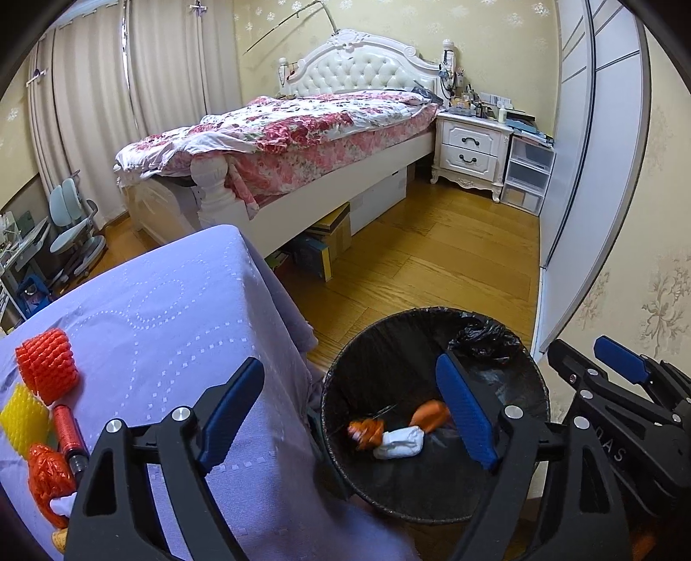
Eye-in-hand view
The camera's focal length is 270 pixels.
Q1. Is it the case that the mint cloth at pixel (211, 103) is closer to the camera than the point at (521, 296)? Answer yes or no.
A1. not in view

Q2. Point to the black-lined trash bin, then give the depth in centimeters.
A2. (346, 376), 30.4 centimeters

Q3. In three-dimensional space, how far apart are the blurred orange scrap at pixel (367, 432) and the point at (439, 408)? Report lengths in centimeters.
A3. 9.8 centimeters

Q4. Please tell me the depth of the point at (477, 422) as seen from the camera. Report lengths in centimeters.
A4. 7.1 centimeters

Q5. Where in the image do you see the bed, and how far from the camera (in centimeters)?
A5. (277, 130), 63.7 centimeters

Q6. Point to a white wad.
A6. (400, 442)

